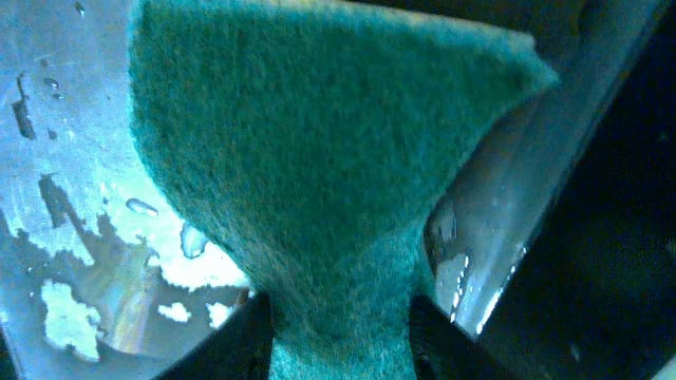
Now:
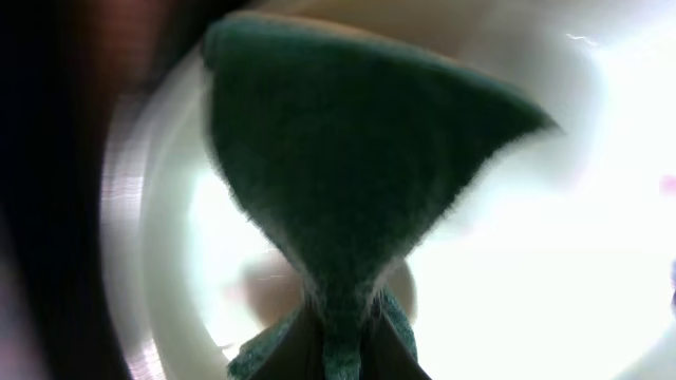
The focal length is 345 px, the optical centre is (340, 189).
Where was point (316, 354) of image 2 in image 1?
on the gripper
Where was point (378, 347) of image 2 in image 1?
on the gripper
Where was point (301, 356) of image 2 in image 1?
on the gripper
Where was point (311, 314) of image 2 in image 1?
on the gripper
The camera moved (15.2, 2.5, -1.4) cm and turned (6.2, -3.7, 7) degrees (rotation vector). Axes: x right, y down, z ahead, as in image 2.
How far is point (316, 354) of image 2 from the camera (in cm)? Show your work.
In image 1: it moves with the camera, so can't triangulate
Estimated depth ≈ 6.7 cm
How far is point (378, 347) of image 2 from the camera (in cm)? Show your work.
In image 1: it moves with the camera, so can't triangulate
Estimated depth ≈ 6.4 cm
